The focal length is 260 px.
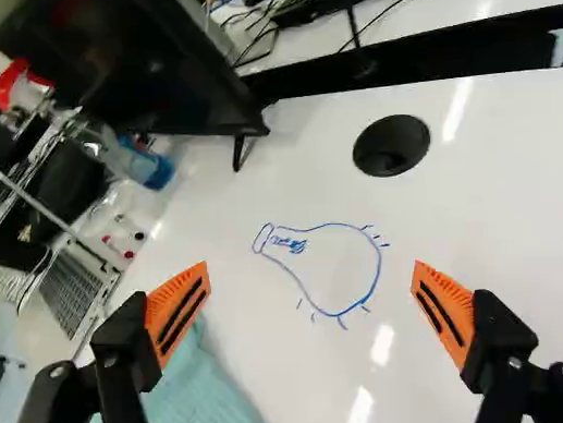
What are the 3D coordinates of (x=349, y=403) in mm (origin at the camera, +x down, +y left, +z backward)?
(154, -54, -203)

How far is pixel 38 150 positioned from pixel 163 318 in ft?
7.22

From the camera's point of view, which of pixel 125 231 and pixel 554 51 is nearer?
pixel 554 51

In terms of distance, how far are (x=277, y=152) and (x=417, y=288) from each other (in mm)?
291

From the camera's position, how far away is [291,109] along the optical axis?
42.9 cm

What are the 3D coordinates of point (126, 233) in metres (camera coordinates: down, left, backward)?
(0.044, 0.300, -0.539)

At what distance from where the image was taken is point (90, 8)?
0.948 feet

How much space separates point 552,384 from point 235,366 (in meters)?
0.26

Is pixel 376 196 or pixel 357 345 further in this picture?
pixel 376 196

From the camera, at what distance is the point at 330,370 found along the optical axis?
0.732 ft

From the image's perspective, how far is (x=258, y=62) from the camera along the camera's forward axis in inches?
23.20

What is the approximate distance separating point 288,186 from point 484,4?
33.2 centimetres

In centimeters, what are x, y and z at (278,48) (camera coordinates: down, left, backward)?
(-35.4, 0.6, -56.8)

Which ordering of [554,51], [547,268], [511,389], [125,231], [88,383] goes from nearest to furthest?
[511,389]
[88,383]
[547,268]
[554,51]
[125,231]

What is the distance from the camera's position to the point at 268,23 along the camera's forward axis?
0.64 m

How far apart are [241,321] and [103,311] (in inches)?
11.44

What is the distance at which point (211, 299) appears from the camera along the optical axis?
344 millimetres

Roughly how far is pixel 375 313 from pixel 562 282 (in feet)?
0.44

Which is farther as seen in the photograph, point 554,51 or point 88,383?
point 554,51

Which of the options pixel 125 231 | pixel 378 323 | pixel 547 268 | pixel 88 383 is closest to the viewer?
pixel 88 383

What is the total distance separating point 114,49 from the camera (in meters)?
0.33

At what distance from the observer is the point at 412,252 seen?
0.23 m

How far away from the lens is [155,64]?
12.95 inches
